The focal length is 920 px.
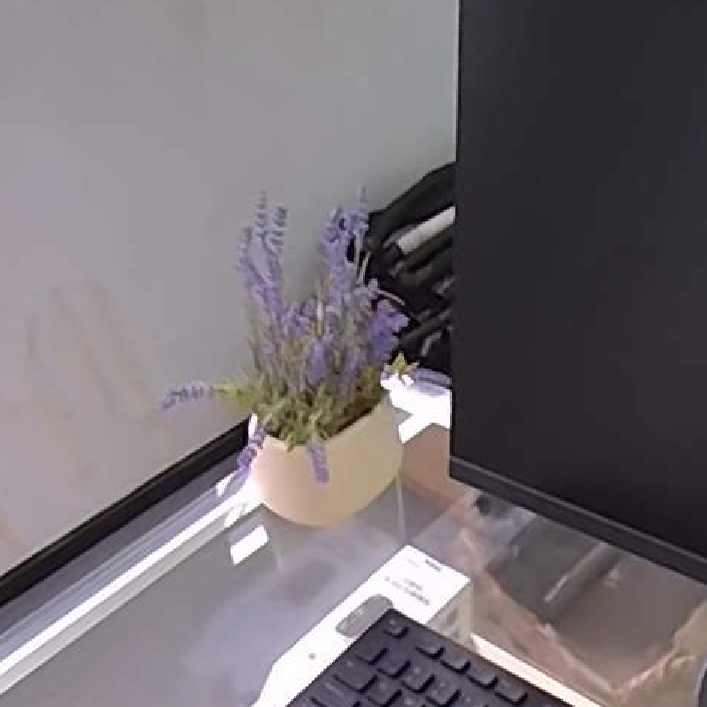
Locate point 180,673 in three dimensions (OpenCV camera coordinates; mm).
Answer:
(-164, 305, 853)

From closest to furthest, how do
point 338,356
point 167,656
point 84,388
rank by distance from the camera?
1. point 338,356
2. point 167,656
3. point 84,388

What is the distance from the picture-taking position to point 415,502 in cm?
97.7

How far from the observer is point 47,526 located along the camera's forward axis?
2.195m

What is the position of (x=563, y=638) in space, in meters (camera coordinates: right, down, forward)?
(0.369, 0.504, 1.575)

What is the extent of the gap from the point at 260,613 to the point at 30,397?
56.86 inches

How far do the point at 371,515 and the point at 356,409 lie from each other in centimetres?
31.0

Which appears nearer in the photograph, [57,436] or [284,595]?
[284,595]

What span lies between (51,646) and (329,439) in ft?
0.792

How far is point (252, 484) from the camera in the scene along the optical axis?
2.282 feet

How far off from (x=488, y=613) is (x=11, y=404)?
48.40 inches

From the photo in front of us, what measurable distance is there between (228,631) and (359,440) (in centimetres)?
30.6

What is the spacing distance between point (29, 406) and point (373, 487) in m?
1.646

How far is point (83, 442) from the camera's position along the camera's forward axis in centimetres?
222.7

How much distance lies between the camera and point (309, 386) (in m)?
0.635

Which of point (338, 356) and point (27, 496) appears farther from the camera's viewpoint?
point (27, 496)

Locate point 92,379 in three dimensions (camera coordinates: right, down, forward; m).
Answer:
(-0.619, 0.068, 2.199)

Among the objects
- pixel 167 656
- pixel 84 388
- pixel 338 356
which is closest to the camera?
pixel 338 356

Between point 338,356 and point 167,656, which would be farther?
point 167,656

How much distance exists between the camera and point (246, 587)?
34.97 inches

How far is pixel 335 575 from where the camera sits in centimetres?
91.0

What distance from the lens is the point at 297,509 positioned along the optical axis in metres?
0.702

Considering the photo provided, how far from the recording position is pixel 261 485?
69.5 cm
